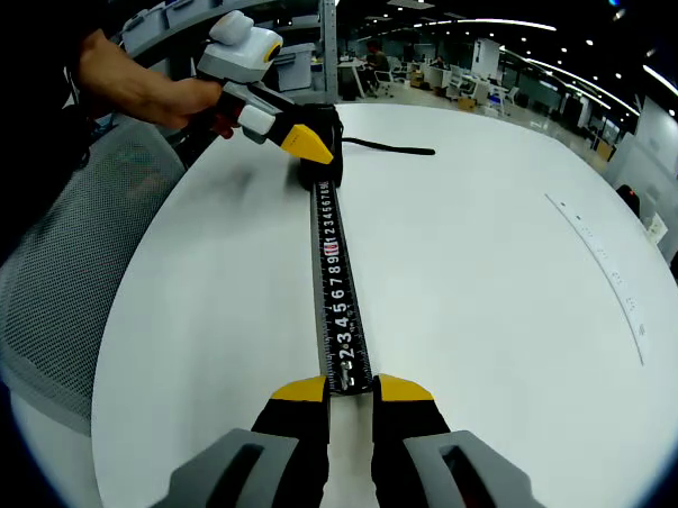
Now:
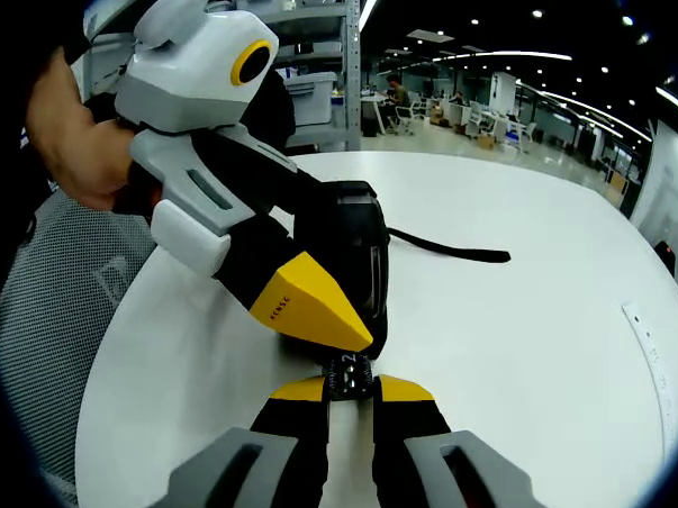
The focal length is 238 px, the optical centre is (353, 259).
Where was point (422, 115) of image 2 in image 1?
[402, 78]
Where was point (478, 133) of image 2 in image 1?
[458, 95]
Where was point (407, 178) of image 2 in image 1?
[371, 118]
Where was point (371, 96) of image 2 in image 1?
[350, 61]
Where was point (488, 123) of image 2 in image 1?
[469, 85]
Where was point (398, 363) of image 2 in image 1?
[355, 190]
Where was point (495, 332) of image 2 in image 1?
[419, 182]
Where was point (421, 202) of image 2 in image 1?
[378, 130]
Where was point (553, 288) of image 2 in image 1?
[473, 172]
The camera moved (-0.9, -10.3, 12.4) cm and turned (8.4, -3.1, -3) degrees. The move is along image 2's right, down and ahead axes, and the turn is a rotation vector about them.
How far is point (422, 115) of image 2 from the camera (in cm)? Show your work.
Match in image 1: (402, 78)
Lens distortion: too large to triangulate
Estimated depth: about 419.6 cm
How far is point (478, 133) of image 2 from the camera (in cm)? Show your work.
Match in image 1: (458, 95)
Lens distortion: too large to triangulate
Estimated depth: about 334.1 cm
